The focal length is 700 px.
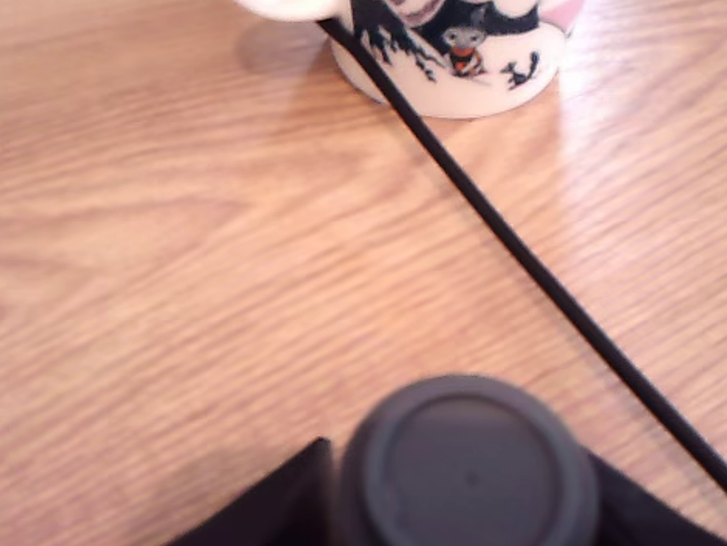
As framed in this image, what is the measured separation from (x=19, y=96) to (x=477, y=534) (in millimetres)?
178

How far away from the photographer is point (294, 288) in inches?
6.34

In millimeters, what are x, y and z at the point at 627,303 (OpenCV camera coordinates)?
(61, 7, 158)

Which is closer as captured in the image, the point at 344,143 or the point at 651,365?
the point at 651,365

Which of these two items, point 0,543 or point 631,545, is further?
point 0,543

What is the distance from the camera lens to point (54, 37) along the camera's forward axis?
21.9cm

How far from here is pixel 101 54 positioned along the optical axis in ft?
0.702

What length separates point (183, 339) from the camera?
0.500 ft

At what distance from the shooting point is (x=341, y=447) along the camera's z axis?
0.449 feet

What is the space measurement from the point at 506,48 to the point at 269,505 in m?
0.129

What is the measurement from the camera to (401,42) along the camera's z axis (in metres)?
0.179

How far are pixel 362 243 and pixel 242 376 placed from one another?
45mm

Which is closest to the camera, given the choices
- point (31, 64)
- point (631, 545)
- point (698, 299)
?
point (631, 545)

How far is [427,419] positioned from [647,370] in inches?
2.98

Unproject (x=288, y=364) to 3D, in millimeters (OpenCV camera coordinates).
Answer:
(-16, 19, 149)

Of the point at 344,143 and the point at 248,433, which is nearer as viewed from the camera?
the point at 248,433

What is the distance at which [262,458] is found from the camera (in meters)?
0.136

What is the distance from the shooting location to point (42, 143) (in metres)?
0.190

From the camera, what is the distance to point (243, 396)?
14.4 centimetres

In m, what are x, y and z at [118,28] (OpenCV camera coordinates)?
(-0.074, -0.074, 0.222)

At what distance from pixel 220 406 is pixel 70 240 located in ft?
0.192

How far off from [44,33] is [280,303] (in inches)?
4.97

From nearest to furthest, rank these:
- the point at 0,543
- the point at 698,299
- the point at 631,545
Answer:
the point at 631,545
the point at 0,543
the point at 698,299
